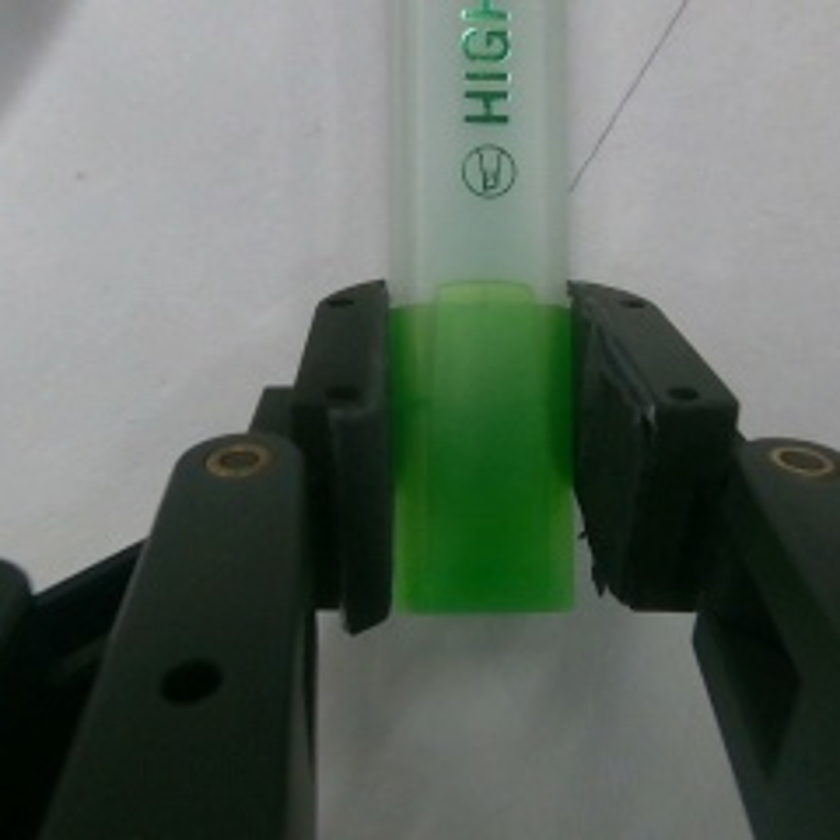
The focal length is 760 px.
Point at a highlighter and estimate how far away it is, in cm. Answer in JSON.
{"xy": [481, 316], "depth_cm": 8.9}
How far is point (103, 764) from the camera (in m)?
0.05
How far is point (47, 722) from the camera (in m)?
0.06
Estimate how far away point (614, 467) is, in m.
0.08
